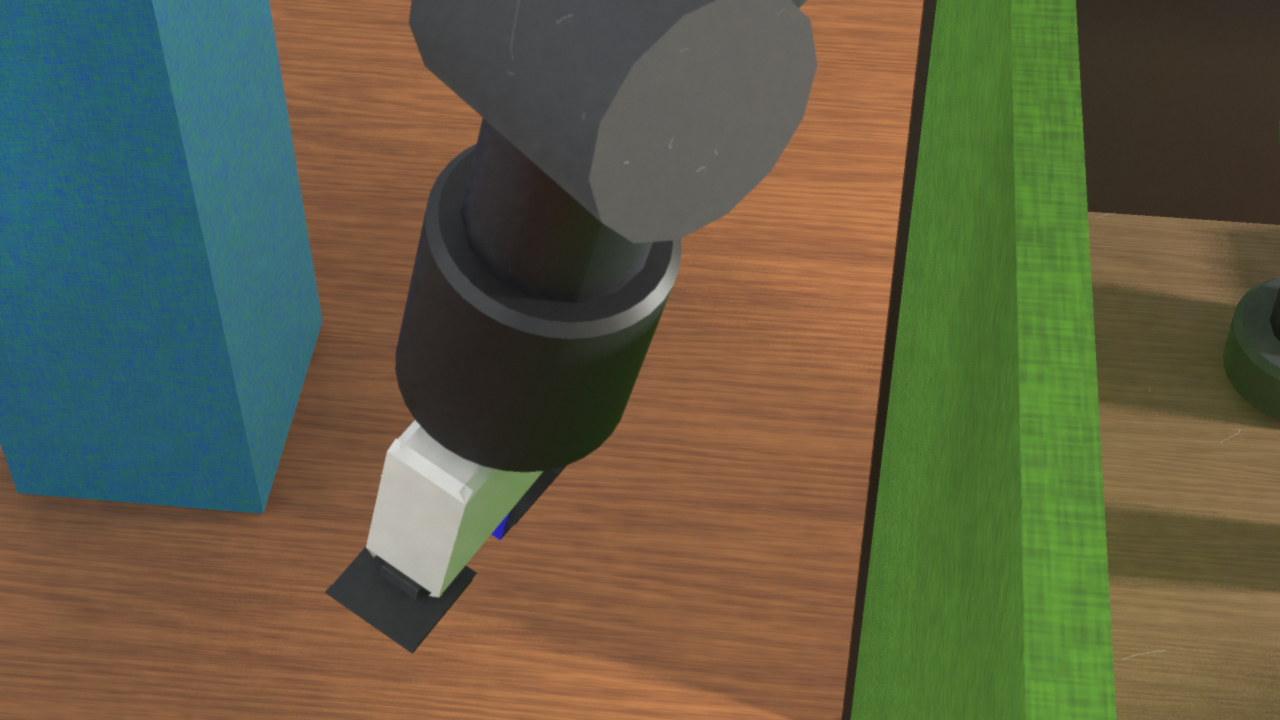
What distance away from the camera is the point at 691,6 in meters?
0.441

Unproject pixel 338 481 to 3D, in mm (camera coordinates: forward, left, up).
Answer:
(2039, 298, -120)

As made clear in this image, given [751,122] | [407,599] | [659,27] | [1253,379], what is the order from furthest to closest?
[1253,379] → [407,599] → [751,122] → [659,27]

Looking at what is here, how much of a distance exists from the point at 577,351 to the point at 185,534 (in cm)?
153.3

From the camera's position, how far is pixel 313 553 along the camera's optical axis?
1.977 m

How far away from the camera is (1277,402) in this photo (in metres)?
1.064

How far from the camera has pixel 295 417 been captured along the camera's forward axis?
2.099m

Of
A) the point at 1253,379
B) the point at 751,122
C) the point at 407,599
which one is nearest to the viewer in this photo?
the point at 751,122

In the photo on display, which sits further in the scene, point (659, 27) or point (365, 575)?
point (365, 575)

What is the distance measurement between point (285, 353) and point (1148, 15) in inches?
41.54

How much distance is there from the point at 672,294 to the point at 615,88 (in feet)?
5.837

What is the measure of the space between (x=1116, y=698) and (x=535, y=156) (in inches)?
22.83

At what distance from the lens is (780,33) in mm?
464

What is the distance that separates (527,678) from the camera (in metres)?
1.876

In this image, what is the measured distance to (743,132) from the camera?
47.7 cm

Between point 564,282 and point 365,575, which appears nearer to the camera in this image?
point 564,282

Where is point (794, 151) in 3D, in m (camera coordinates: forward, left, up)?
(2.380, -0.178, 0.241)

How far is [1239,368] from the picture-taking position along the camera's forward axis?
107.6cm

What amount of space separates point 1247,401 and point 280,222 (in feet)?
3.724

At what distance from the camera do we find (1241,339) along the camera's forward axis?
1.072 meters

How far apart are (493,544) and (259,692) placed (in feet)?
0.870

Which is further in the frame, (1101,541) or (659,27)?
(1101,541)

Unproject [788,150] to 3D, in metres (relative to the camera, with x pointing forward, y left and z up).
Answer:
(2.381, -0.171, 0.242)
